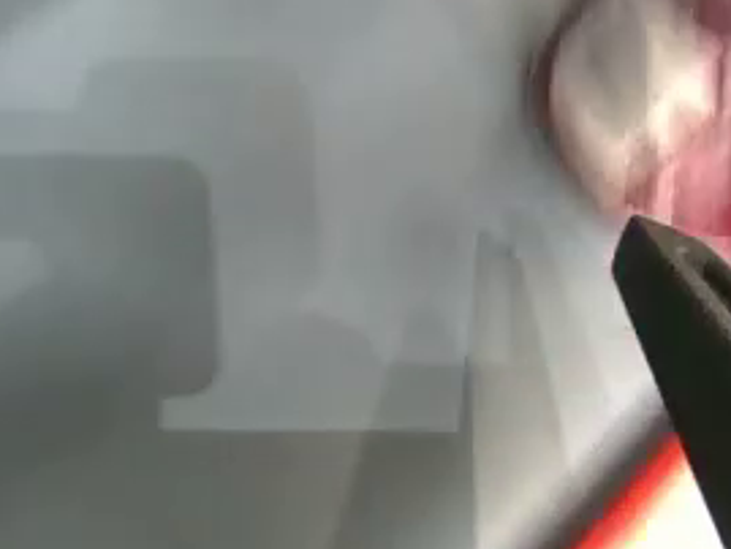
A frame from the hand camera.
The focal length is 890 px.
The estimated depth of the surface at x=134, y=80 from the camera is 17.6 centimetres.
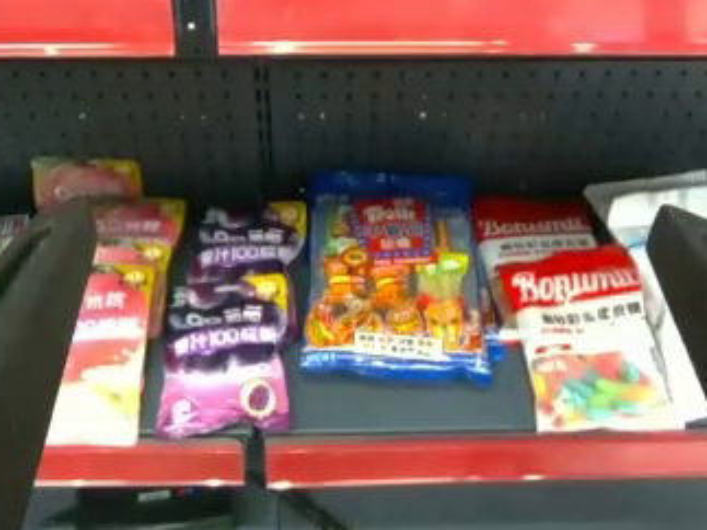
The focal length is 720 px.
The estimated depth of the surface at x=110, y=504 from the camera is 88.1 centimetres.
